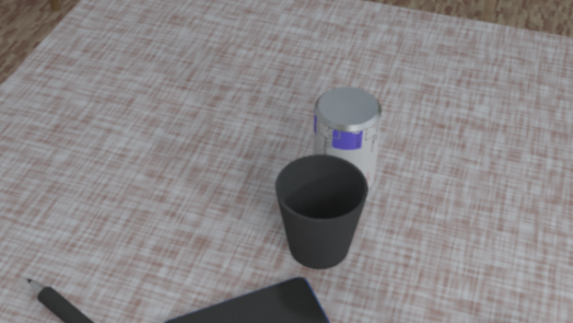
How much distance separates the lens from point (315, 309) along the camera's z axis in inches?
27.18

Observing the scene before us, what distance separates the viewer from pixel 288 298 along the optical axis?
69.9 centimetres

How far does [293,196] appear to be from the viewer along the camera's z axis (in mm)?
738

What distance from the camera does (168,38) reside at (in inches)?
39.91

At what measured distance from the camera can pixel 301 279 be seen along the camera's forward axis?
0.715 m

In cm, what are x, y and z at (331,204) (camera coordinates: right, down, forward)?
(4.6, 4.3, 75.5)

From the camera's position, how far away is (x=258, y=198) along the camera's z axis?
2.634 ft

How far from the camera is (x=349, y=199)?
28.95 inches

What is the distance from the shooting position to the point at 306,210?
760 mm

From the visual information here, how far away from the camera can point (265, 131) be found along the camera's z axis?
880 mm
